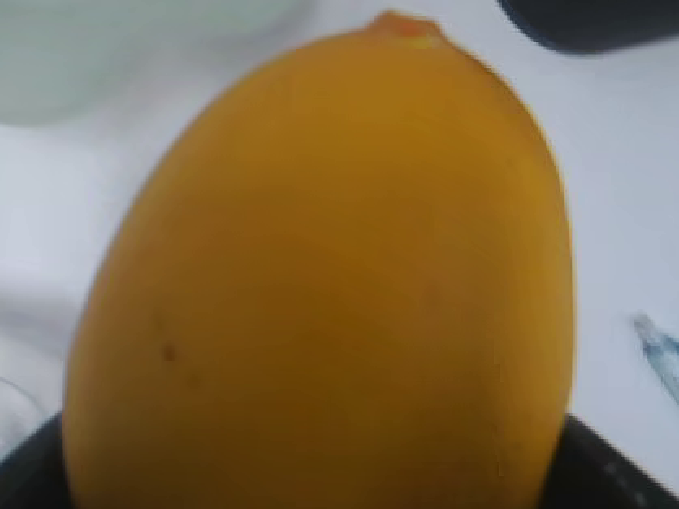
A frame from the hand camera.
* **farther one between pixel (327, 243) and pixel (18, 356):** Pixel (18, 356)
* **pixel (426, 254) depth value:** 8 centimeters
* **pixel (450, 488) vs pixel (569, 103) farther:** Pixel (569, 103)
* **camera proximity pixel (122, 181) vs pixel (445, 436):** Pixel (445, 436)
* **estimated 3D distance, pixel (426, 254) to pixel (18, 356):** 19 centimeters
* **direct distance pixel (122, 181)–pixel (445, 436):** 20 centimeters
